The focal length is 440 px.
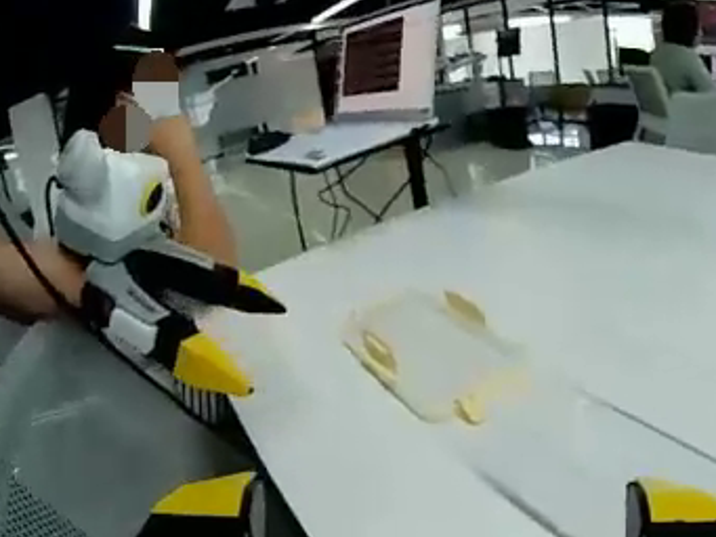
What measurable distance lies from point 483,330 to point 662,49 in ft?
8.519

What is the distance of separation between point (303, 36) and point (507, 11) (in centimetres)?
254.0

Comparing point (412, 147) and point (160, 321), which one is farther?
point (412, 147)

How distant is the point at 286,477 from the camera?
0.986ft

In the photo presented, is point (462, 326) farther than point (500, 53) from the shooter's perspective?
No

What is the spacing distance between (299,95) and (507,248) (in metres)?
4.995

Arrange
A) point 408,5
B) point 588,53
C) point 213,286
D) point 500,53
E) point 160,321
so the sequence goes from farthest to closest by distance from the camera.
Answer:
point 500,53, point 588,53, point 408,5, point 213,286, point 160,321

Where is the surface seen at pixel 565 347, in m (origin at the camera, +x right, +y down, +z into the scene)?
(0.183, 0.070, 0.361)

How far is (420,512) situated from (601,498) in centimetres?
11.5

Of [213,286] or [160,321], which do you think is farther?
[213,286]

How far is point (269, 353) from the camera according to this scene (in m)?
0.462

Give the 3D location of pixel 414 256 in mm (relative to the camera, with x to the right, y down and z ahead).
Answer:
(78, -16, 613)

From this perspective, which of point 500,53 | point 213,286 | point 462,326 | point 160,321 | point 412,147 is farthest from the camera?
point 500,53

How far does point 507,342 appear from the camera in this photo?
0.386m

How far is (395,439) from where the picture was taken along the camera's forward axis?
31.3 centimetres

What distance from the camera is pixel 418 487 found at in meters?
0.267

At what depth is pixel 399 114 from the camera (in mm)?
834

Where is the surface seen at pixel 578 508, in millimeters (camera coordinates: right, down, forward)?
(128, 146, 215)

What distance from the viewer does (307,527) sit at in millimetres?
255

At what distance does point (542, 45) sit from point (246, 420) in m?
5.600

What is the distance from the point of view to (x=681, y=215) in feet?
1.864

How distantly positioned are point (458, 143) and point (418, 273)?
15.795ft

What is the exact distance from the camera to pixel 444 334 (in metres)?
0.423
